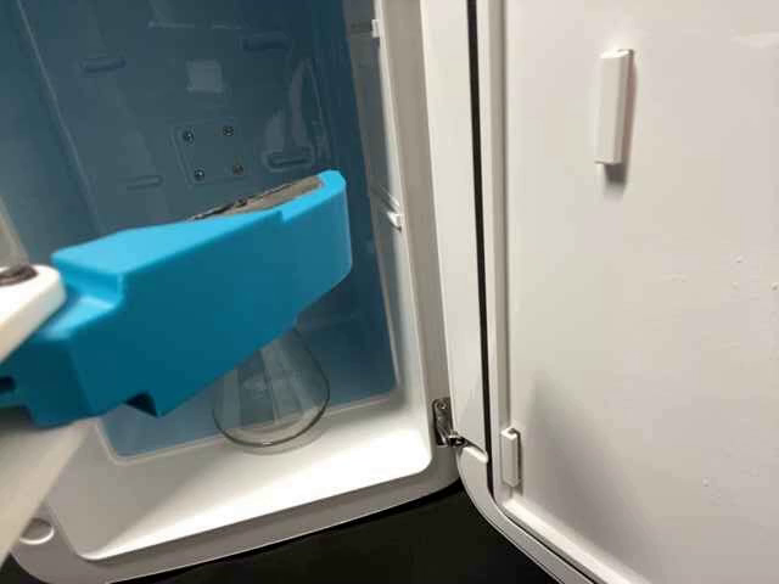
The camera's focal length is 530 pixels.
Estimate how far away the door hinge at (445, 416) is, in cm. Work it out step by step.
True size: about 2.8 cm
Opposite edges: (442, 397), (451, 445)
Size in the image = sqrt((451 - 442)^2 + (445 - 397)^2) = 49 px
Distance from the camera = focal length * true size / size in the image = 530 * 2.8 / 49 = 30.3 cm
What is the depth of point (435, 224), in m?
0.263
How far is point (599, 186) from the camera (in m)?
0.187
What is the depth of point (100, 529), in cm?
31.4
